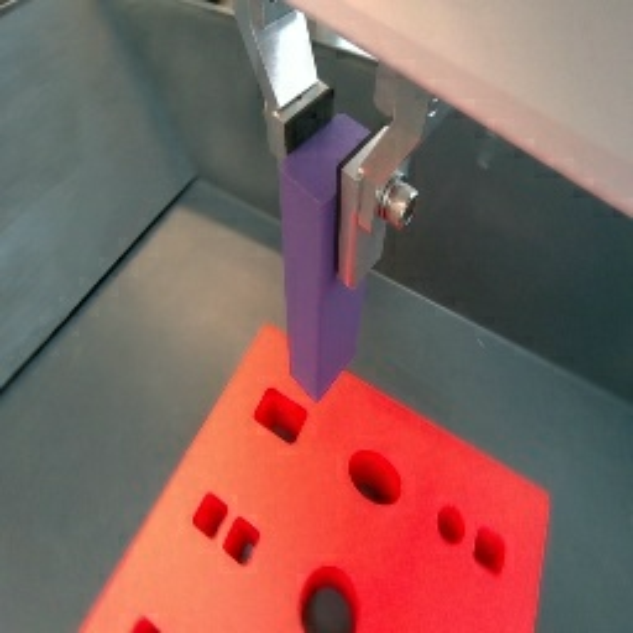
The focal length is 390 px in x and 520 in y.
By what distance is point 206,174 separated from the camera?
47.8 centimetres

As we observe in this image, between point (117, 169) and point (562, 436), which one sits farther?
point (117, 169)

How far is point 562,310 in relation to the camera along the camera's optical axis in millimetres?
340

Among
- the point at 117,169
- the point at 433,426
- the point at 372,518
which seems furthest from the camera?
the point at 117,169

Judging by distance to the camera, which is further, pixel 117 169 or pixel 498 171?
pixel 117 169

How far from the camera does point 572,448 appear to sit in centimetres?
32.5

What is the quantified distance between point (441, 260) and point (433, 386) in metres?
0.094

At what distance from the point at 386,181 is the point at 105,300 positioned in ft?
1.207

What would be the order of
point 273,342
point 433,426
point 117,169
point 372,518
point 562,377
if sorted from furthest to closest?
point 117,169
point 562,377
point 273,342
point 433,426
point 372,518

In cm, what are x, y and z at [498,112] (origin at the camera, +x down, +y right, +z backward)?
(-2.6, 3.3, -6.6)

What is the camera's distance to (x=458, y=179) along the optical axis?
0.341 m

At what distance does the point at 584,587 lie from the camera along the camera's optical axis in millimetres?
276

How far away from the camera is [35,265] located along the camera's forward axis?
1.211 feet

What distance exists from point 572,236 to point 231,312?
30.9cm

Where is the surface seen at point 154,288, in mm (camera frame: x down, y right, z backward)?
(-22, -163, -405)

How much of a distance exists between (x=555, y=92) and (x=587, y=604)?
31.9cm

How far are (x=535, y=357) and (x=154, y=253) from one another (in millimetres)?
402

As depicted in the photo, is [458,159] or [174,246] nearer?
[458,159]

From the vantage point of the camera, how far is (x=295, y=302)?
0.555ft

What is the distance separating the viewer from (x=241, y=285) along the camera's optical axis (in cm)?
40.7

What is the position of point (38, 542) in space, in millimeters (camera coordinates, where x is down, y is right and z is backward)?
(128, -204, -287)

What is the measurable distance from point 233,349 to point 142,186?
195 mm

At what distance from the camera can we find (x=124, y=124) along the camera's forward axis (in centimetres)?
43.5
